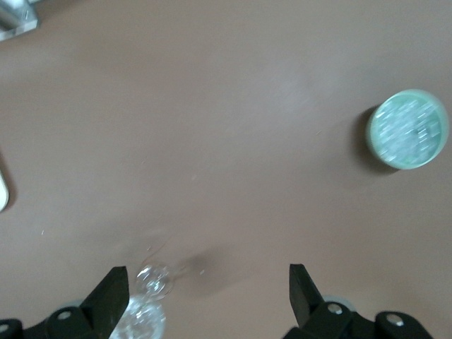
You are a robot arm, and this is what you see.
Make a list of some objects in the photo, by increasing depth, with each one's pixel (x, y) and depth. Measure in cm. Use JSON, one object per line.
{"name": "white plastic object", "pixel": [143, 318], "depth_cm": 38.1}
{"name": "white plastic object", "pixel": [3, 189], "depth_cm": 48.1}
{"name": "mint green cup", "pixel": [409, 129], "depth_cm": 48.7}

